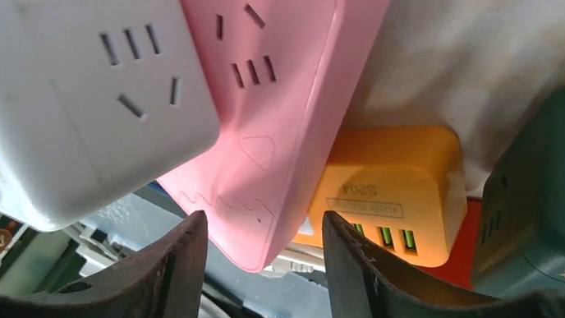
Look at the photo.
To bring the tool in line with the white cube adapter, nudge it left.
The lateral shift required before the jaws line up with the pink power strip is 0.007 metres right.
